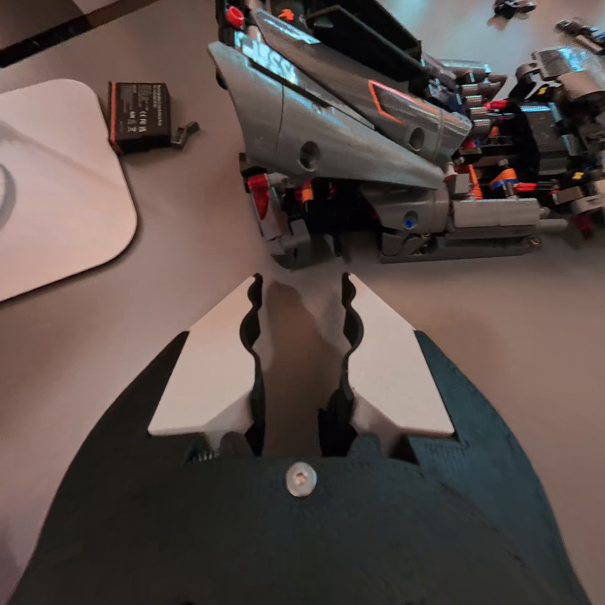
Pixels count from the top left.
The grey lego car at column 343, row 141 — depth? Give it in inches. Just the number.
3.8

Which is at less depth: the white rounded board at column 55, row 183 or the spot at column 424, row 85?
spot at column 424, row 85

How far off is the spot at column 555, row 433 from whoever took this picture? Give it in inches. Just the number.
5.7

Which one is deeper in the image, the spot at column 504, row 176 or the small black box at column 141, row 114?
small black box at column 141, row 114

